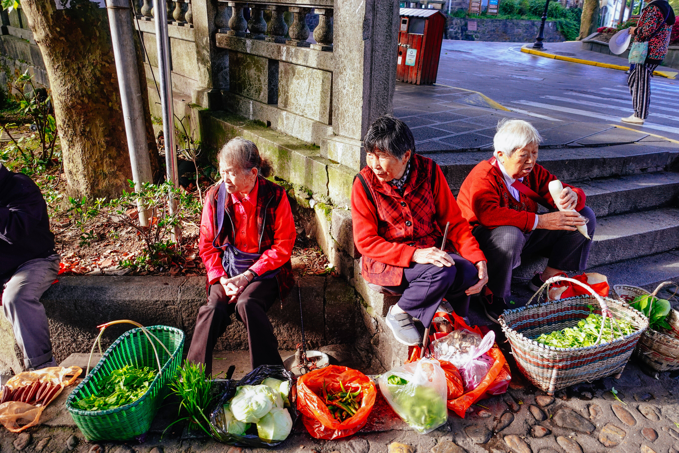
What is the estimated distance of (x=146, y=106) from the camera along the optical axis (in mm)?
4660

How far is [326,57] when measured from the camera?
3.97 m

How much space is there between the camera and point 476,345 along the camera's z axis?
3.02m

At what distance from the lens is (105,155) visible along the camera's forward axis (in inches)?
182

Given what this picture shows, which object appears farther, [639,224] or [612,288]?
[639,224]

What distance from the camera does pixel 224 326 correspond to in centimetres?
315

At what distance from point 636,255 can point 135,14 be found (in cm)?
504

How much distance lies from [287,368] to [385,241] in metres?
1.32

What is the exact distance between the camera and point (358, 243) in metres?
3.11

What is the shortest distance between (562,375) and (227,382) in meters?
2.01

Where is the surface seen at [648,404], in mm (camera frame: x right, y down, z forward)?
(1949, 1120, 2959)

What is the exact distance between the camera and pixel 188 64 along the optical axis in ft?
20.7

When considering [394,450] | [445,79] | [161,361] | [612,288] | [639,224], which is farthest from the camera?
[445,79]

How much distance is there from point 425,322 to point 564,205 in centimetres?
135

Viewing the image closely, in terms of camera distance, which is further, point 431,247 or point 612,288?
point 612,288

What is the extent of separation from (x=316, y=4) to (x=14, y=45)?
34.6 ft

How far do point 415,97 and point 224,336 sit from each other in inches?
211

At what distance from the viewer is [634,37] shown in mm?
7148

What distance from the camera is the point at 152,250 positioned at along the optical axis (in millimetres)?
3893

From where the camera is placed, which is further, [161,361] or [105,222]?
[105,222]

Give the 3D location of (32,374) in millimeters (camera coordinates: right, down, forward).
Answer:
(-1935, 933, 2955)

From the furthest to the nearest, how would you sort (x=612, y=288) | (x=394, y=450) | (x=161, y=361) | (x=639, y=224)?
(x=639, y=224), (x=612, y=288), (x=161, y=361), (x=394, y=450)

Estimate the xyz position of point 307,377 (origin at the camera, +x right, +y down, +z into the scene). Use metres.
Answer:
(-0.19, 0.90, 2.78)
